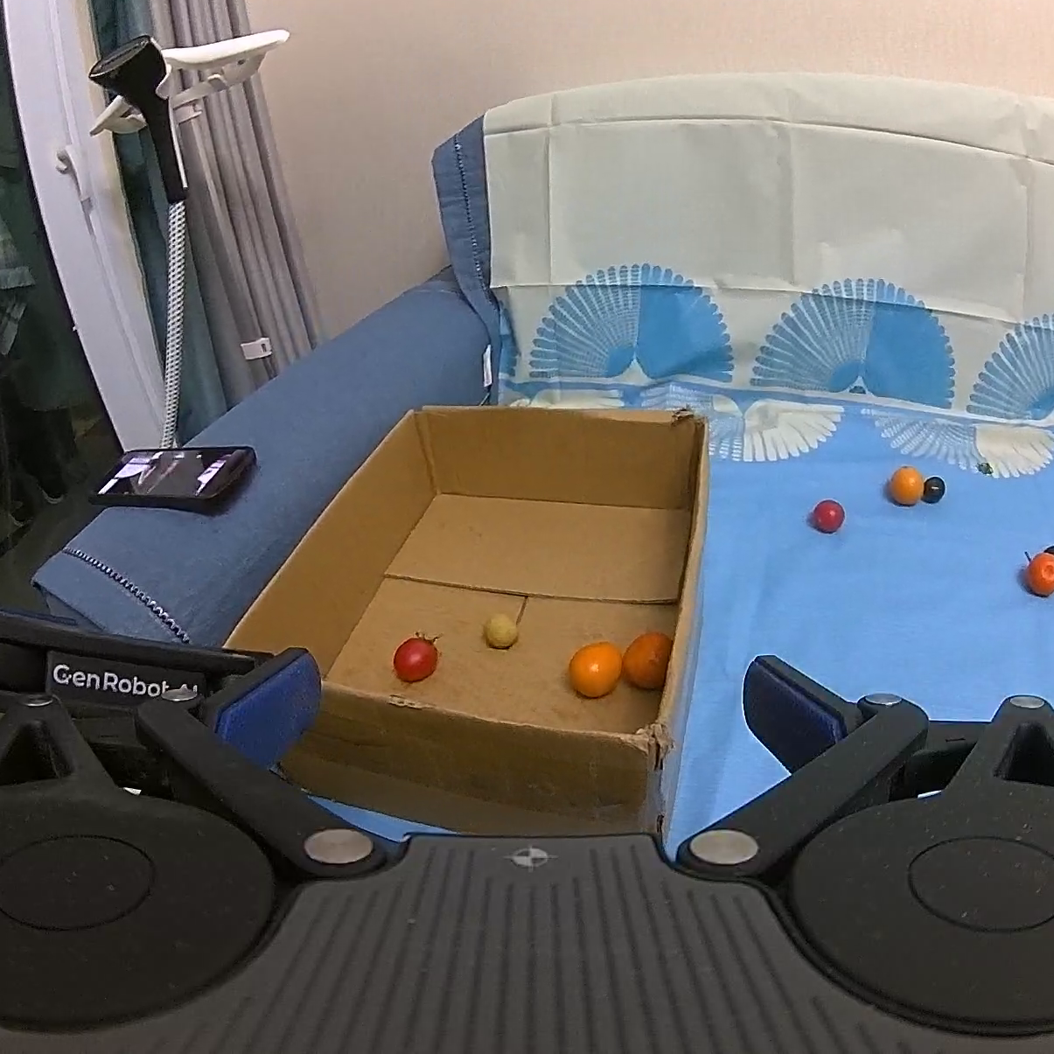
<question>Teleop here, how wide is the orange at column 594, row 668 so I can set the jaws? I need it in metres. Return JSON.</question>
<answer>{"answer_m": 0.037}</answer>
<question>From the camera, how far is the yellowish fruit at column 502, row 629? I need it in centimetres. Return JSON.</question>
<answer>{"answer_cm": 50.0}</answer>
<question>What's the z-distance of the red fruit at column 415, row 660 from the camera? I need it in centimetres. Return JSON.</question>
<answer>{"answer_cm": 47.3}</answer>
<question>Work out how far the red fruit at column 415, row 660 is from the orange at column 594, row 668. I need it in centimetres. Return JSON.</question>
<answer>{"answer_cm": 13.4}</answer>
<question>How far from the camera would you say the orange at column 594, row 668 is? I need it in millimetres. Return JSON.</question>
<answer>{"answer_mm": 437}</answer>
